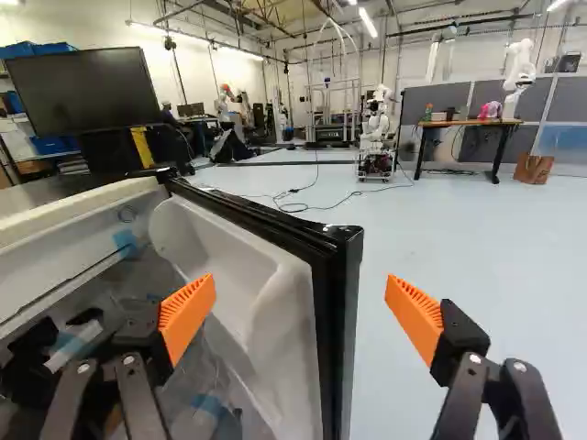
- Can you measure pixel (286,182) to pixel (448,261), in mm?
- about 2544 millimetres
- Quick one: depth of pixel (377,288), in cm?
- about 121.9 centimetres
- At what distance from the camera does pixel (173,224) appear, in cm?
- about 44.2 centimetres
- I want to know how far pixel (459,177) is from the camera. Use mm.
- about 3038 millimetres
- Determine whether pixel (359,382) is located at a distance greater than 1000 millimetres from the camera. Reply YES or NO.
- NO
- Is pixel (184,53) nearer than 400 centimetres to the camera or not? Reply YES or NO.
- NO
